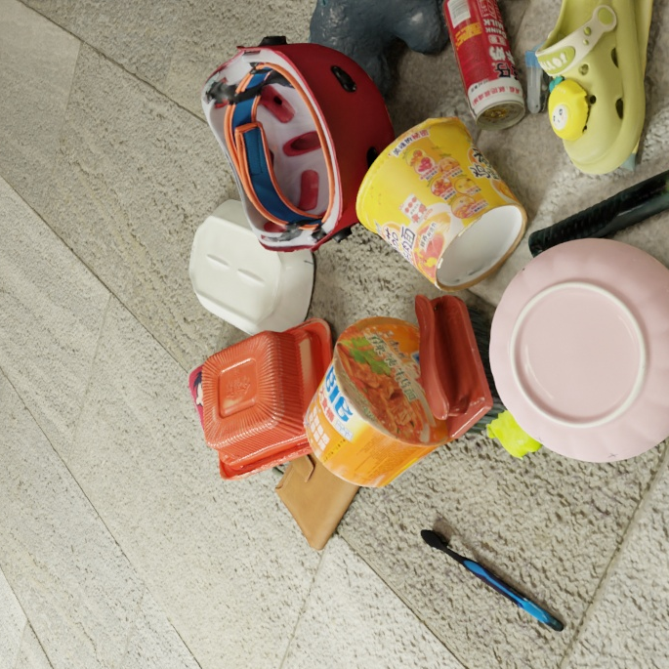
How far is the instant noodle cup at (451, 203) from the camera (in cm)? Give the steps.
Opposite edges: (390, 143), (487, 277)
True size parallel to the image plane ≈ 15.6 cm
Size in pixels = √((487 − 390)² + (277 − 143)²) = 165 px
Focal length ≈ 900 px
Depth = focal length × true size / size in pixels = 900 × 15.6 / 165 = 85.1 cm
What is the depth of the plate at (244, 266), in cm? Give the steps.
Opposite edges: (194, 235), (307, 315)
True size parallel to the image plane ≈ 17.9 cm
Size in pixels = √((307 − 194)² + (315 − 235)²) = 138 px
Depth = focal length × true size / size in pixels = 900 × 17.9 / 138 = 116.7 cm
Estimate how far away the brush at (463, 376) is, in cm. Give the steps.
Opposite edges: (423, 295), (462, 435)
True size parallel to the image plane ≈ 13.8 cm
Size in pixels = √((462 − 423)² + (435 − 295)²) = 145 px
Depth = focal length × true size / size in pixels = 900 × 13.8 / 145 = 85.7 cm
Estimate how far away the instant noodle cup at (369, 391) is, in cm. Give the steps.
Opposite edges: (377, 317), (377, 487)
True size parallel to the image plane ≈ 16.9 cm
Size in pixels = 487 − 317 = 170 px
Depth = focal length × true size / size in pixels = 900 × 16.9 / 170 = 89.5 cm
